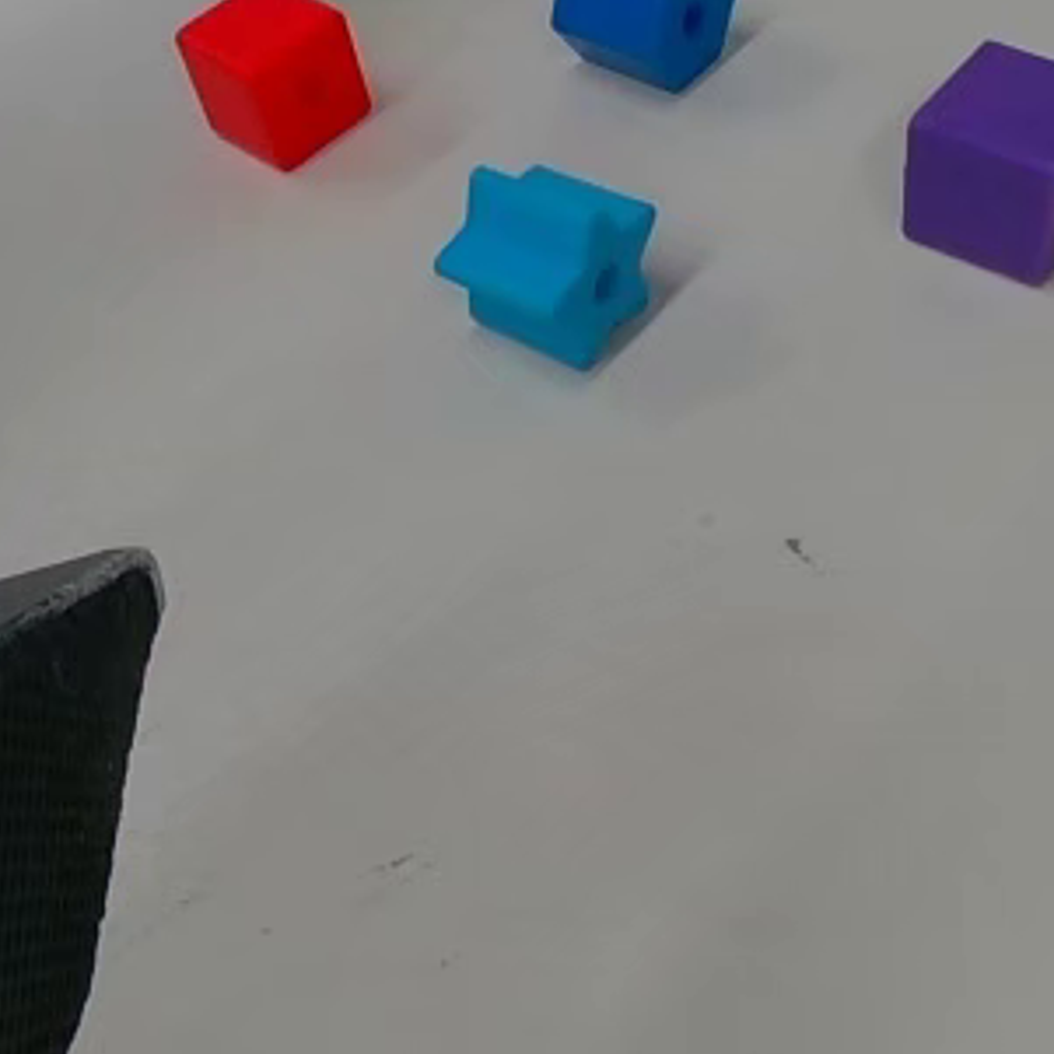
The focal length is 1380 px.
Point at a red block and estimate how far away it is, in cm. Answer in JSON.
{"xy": [274, 71], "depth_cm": 29.4}
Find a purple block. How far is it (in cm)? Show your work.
Location: (1013, 145)
Edges: (977, 262), (1044, 59)
Size in pixels = √((1044 − 977)² + (262 − 59)²) = 214 px
True size ≈ 3.7 cm
Depth = focal length × true size ÷ size in pixels = 1380 × 3.7 ÷ 214 = 23.9 cm
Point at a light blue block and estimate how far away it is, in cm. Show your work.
Location: (548, 250)
Edges: (464, 224), (645, 299)
Size in pixels = √((645 − 464)² + (299 − 224)²) = 196 px
True size ≈ 3.6 cm
Depth = focal length × true size ÷ size in pixels = 1380 × 3.6 ÷ 196 = 25.3 cm
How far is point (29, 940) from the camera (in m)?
0.076
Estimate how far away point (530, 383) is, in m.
0.253
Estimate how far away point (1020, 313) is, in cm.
24.3
